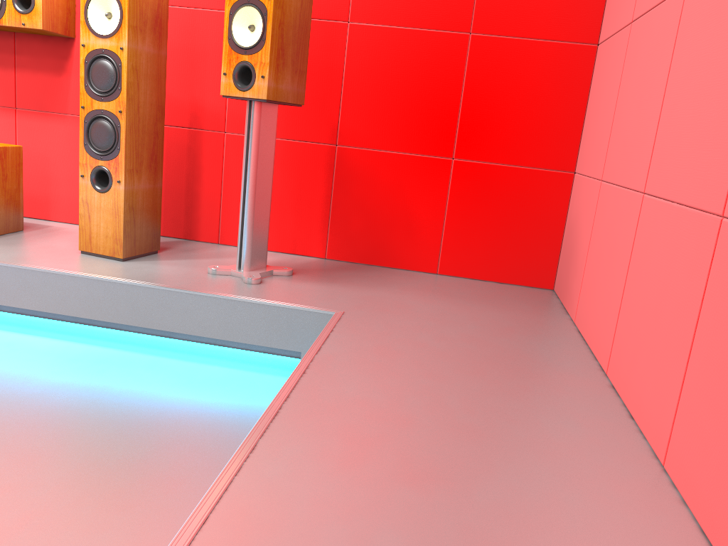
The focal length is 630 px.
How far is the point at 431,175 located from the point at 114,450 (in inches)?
65.6

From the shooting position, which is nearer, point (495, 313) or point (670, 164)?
point (670, 164)

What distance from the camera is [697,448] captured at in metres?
1.10

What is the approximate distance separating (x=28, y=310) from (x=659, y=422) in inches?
87.0

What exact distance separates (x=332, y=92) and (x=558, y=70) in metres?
0.92

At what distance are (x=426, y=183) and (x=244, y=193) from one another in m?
0.81

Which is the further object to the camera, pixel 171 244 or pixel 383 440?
pixel 171 244

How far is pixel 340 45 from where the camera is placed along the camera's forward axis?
2.61 metres

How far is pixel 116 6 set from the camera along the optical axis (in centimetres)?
219

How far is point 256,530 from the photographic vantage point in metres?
0.92

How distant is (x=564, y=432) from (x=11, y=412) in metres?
1.41

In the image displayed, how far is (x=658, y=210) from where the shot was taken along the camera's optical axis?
1.48 meters

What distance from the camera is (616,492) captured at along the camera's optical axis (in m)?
1.14

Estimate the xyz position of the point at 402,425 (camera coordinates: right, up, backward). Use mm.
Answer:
(80, -315, -1302)

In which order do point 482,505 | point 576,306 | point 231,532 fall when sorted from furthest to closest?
point 576,306 > point 482,505 > point 231,532

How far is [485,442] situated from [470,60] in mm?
1769

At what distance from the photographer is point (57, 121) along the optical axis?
287cm

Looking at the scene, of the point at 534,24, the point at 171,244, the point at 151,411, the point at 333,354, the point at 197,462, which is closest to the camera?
the point at 197,462

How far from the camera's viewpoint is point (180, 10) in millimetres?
2683

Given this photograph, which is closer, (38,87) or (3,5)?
(3,5)

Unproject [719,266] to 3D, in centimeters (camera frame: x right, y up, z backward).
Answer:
(63, 1, -112)

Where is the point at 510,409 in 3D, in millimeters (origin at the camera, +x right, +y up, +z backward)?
(334, -311, -1440)

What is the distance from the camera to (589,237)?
2.16 meters
